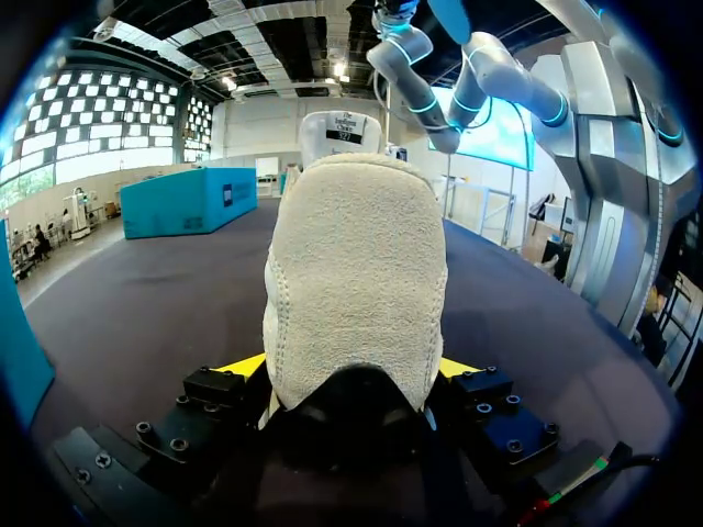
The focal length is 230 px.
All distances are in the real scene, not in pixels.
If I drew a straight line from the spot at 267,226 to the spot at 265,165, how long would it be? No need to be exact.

Around 737 cm.

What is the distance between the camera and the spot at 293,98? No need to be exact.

Around 600 cm.

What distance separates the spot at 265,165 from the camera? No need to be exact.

Around 660 cm.

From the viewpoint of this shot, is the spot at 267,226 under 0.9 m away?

Yes.

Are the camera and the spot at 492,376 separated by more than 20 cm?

No.

